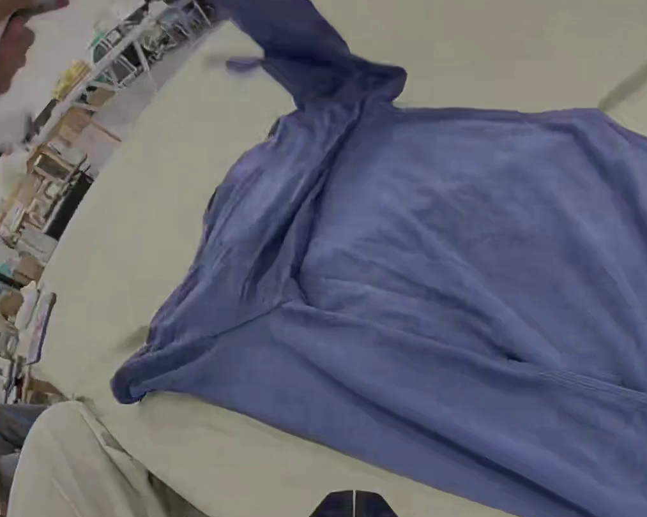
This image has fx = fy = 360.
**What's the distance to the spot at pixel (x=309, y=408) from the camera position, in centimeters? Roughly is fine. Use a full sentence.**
From the viewpoint of this photo, the spot at pixel (x=309, y=408) is 25 cm away.

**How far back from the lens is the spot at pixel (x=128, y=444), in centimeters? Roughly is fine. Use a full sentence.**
From the viewpoint of this photo, the spot at pixel (x=128, y=444) is 33 cm away.

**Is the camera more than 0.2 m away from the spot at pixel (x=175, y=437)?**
Yes

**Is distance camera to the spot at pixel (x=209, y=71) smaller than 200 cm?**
Yes

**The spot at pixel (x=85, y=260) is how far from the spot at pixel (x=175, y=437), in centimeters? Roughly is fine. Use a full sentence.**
As the crow flies, the spot at pixel (x=175, y=437) to the spot at pixel (x=85, y=260) is 55 cm.

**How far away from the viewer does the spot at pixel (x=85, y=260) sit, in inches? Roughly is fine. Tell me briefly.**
The spot at pixel (x=85, y=260) sits 27 in from the camera.

